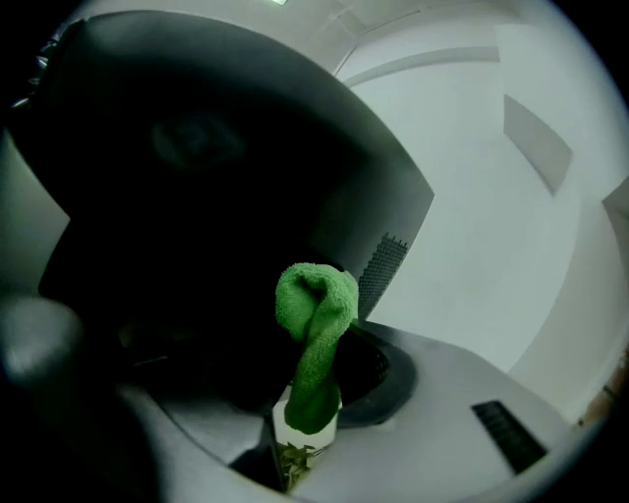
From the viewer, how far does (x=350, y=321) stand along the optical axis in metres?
0.07

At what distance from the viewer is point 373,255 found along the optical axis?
130 millimetres

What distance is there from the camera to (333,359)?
0.237ft

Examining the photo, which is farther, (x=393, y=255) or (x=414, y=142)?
(x=414, y=142)

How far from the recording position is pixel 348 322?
0.07 metres

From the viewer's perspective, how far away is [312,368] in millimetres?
68

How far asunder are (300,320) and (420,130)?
0.71 meters

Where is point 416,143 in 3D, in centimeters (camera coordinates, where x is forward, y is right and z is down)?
(41.4, 36.2, -37.9)

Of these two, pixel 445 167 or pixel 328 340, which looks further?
pixel 445 167

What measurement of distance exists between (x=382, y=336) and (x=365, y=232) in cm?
7.4

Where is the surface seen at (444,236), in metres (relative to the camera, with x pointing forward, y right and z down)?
(0.319, 0.336, -0.030)

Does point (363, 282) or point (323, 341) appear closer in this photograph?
point (323, 341)

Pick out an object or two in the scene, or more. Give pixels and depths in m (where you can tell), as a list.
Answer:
- cloth (316, 315): 0.078 m
- dark fridge wall (198, 188)

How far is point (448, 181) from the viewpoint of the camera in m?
0.33

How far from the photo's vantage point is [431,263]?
0.33 meters

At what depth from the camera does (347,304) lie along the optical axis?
0.241ft

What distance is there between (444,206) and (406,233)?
13.23 inches

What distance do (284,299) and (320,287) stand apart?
21 millimetres
